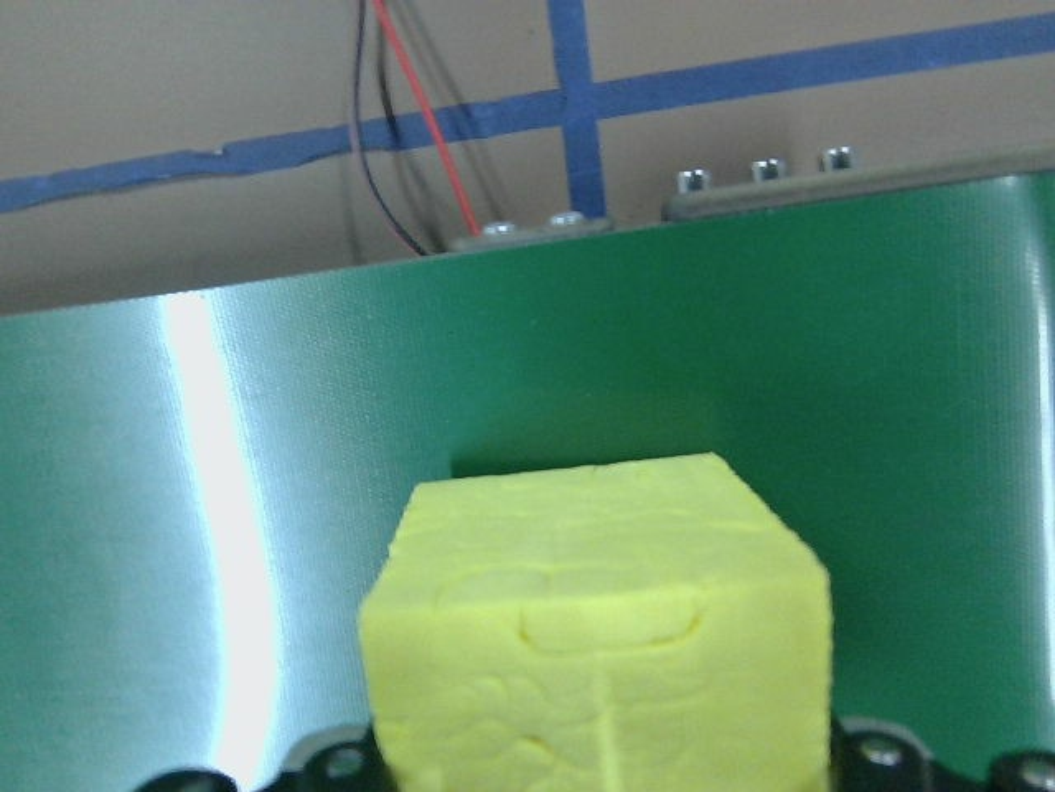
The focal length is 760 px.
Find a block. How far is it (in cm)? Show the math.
Pixel: (594, 645)
Edge pixels: (358, 622), (831, 622)
Size in pixels = 831 - 358 = 473 px
Actual size ~ 6.6 cm
Depth = focal length * actual size / size in pixels = 760 * 6.6 / 473 = 10.6 cm
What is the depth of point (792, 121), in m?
0.209
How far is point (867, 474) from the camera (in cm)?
15.4
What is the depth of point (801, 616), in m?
0.106
